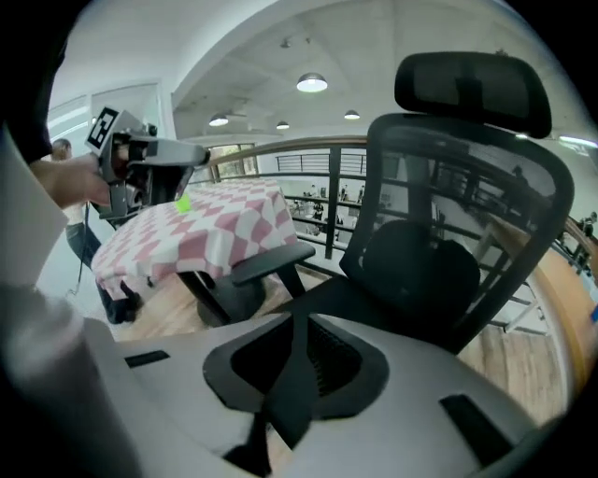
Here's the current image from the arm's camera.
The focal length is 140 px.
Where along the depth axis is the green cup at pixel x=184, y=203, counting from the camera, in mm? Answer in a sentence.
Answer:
The z-distance from the camera to the green cup at pixel x=184, y=203 is 432 mm.
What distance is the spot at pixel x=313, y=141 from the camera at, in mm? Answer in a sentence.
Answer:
Along the camera's viewing axis, the spot at pixel x=313, y=141 is 748 mm out.
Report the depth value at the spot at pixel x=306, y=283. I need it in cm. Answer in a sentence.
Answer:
The camera sees the spot at pixel x=306, y=283 at a depth of 118 cm.
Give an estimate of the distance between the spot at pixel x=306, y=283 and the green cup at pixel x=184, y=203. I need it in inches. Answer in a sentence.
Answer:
The estimated distance from the green cup at pixel x=184, y=203 to the spot at pixel x=306, y=283 is 40 in.
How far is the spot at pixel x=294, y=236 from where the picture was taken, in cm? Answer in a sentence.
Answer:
The spot at pixel x=294, y=236 lies at roughly 70 cm from the camera.
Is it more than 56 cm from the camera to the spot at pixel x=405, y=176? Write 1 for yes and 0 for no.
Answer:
0
